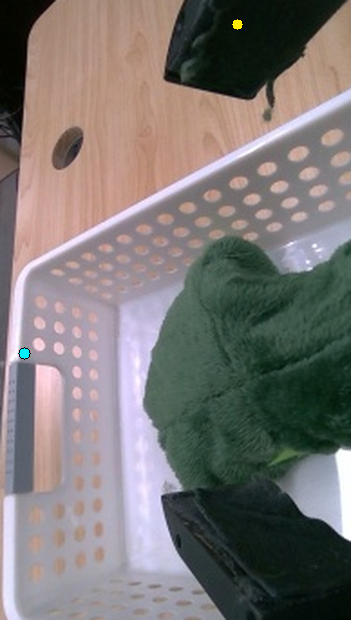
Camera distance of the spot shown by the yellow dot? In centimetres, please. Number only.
7.7
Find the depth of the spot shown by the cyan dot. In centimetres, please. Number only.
24.9
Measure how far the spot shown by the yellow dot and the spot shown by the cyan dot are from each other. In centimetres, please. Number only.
22.0
